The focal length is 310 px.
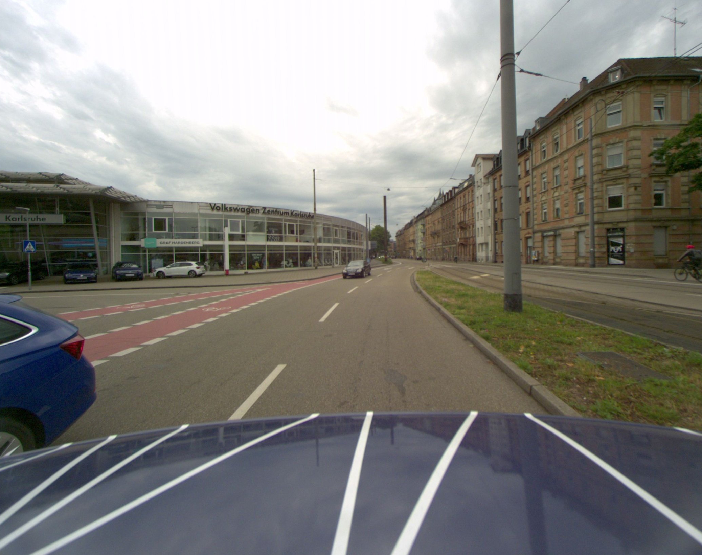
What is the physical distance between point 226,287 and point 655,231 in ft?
110

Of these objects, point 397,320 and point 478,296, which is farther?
point 478,296

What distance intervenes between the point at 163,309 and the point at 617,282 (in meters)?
21.4

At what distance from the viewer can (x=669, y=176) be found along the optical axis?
74.8 ft

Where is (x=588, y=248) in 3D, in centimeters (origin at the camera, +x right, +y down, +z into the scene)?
(2161, -260, 2649)

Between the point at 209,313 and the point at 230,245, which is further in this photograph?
the point at 230,245

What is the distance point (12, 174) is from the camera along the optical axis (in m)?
30.8

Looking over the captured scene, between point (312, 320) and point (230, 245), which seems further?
point (230, 245)

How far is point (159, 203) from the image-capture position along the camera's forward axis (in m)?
30.0

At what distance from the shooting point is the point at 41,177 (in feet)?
104

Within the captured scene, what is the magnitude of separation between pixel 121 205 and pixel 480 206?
48.8 m

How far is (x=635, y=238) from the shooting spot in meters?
23.4

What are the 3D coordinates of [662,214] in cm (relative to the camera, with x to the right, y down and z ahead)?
(2530, -510, 2312)

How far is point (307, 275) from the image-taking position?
28.8 m

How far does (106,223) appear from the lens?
29.5 metres

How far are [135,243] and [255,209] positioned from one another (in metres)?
11.3

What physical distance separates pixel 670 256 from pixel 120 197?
45860 mm

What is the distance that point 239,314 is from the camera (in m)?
10.1

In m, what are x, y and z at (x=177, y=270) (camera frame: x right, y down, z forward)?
(-15.12, -0.65, 28.05)

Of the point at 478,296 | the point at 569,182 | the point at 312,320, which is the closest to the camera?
the point at 312,320

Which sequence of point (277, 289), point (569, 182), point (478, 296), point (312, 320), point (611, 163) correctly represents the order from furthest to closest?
point (569, 182)
point (611, 163)
point (277, 289)
point (478, 296)
point (312, 320)

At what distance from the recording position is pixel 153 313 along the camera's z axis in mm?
11054

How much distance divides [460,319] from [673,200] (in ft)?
96.2
